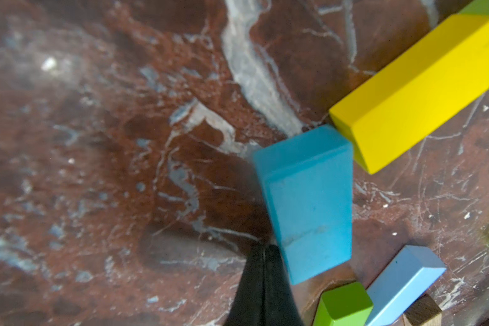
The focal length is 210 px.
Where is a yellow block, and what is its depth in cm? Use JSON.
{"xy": [439, 76], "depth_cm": 6.4}
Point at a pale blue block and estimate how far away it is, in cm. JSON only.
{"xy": [304, 166], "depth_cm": 6.3}
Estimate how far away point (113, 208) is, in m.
0.067
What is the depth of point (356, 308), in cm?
12.7
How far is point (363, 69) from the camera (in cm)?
7.0
